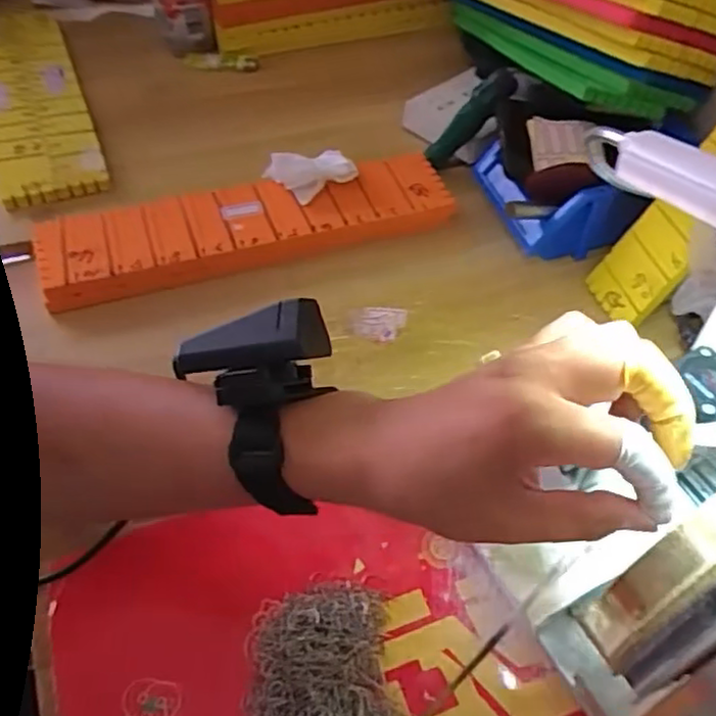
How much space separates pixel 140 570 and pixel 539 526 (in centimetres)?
30.1

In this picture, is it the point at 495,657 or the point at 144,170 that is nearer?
the point at 495,657

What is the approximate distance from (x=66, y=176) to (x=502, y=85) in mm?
408

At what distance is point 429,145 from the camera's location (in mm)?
716

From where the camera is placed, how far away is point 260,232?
614mm

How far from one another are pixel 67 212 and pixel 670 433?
551 millimetres

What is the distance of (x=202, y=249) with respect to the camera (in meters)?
0.602

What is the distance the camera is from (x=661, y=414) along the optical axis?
283 mm

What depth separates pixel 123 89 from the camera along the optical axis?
0.796 m

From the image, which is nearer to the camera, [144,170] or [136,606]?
[136,606]

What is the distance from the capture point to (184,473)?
0.384m

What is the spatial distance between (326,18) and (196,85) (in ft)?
0.652

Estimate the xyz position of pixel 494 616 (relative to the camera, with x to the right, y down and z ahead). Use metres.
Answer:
(0.083, 0.157, 0.424)

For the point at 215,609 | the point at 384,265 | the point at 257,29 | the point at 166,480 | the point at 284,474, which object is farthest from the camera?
the point at 257,29

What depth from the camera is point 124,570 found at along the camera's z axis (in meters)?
0.487

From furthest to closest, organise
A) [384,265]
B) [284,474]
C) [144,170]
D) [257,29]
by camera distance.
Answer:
[257,29] → [144,170] → [384,265] → [284,474]

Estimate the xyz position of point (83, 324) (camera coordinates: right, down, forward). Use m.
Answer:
(-0.221, -0.027, 0.590)

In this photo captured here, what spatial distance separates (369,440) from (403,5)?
2.505 ft

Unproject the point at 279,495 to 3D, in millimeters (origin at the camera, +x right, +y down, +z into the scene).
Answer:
(-38, 68, 352)

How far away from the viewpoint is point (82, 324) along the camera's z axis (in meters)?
0.591

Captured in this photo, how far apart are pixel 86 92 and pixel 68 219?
0.244m

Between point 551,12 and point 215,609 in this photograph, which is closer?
point 215,609

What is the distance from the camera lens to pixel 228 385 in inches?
13.64
